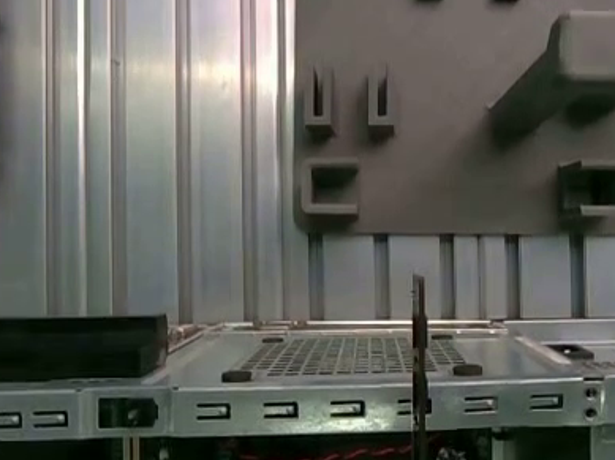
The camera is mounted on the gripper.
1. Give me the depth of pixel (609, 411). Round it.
20 cm
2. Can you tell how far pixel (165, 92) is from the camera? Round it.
39 cm
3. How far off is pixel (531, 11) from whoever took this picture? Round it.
36 cm
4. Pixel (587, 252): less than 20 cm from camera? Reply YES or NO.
NO
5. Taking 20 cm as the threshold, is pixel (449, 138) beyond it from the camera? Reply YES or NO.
YES
